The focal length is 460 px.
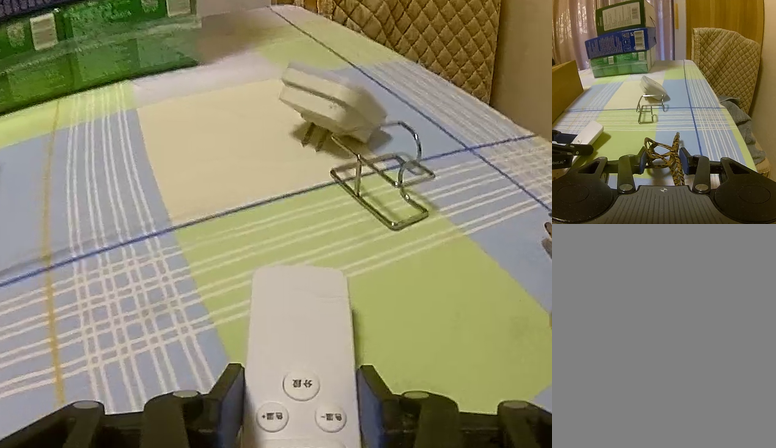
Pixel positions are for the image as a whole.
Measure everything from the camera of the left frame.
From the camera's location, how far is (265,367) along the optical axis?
0.147 m

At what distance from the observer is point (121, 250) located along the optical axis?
24.2 cm

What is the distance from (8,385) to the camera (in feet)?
0.571

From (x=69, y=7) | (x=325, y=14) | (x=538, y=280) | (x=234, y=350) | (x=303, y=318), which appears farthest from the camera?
(x=325, y=14)

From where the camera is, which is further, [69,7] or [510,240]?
[69,7]

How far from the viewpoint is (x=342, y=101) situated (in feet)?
0.911

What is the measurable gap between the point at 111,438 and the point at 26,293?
16.1 cm

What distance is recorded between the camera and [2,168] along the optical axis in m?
0.317

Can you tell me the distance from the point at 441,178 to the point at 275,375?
20.1 cm

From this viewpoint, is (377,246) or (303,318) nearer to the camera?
(303,318)

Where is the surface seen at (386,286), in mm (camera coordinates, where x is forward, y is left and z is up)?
(217, -54, -30)

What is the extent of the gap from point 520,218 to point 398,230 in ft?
0.279

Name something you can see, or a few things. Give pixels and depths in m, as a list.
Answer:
- cloth (100, 256): 0.239 m

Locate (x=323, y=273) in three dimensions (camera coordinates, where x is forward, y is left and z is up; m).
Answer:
(0.177, -0.018, -0.019)

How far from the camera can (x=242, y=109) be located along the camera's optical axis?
0.369m

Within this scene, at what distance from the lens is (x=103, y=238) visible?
0.249 metres

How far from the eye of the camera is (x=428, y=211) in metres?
0.262

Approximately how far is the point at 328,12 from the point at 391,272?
20.69 inches
